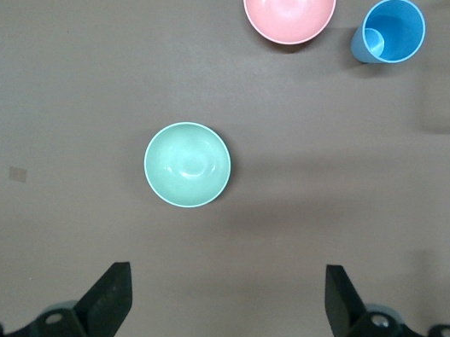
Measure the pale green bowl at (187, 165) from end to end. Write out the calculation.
Actual size ≈ 13.9 cm
Endpoints: (144, 165), (230, 165)
Size in pixels = 230 - 144 = 86 px
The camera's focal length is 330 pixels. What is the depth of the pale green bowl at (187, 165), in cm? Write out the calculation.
Distance = focal length * actual size / size in pixels = 330 * 13.9 / 86 = 53.3 cm
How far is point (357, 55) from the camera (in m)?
0.525
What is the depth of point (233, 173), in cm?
57.0
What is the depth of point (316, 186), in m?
0.569
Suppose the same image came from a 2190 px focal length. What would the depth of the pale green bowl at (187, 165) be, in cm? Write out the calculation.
Distance = focal length * actual size / size in pixels = 2190 * 13.9 / 86 = 354.0 cm
